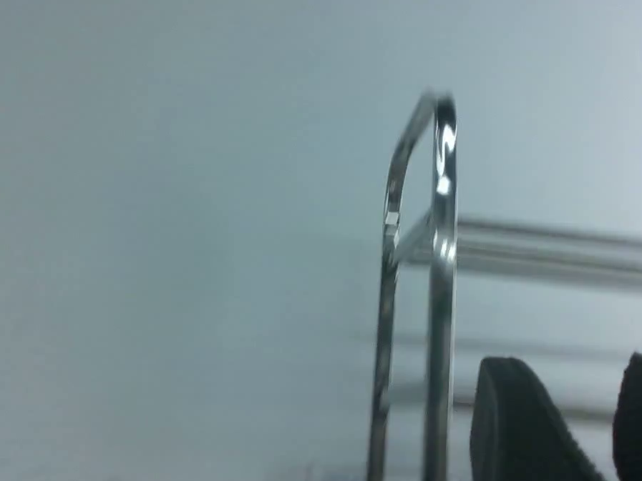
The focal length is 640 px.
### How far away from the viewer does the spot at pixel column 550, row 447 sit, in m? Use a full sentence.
The depth of the spot at pixel column 550, row 447 is 0.092 metres.

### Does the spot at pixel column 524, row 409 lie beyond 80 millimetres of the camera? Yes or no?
Yes

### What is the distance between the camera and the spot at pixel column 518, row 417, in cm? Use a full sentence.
The distance from the camera to the spot at pixel column 518, row 417 is 9.7 centimetres.

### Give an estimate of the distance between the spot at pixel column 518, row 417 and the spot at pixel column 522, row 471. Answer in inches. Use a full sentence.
Measured in 3D, the distance from the spot at pixel column 518, row 417 to the spot at pixel column 522, row 471 is 0.4 inches.

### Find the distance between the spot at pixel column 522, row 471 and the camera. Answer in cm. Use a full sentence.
The camera sees the spot at pixel column 522, row 471 at a depth of 8.7 centimetres.

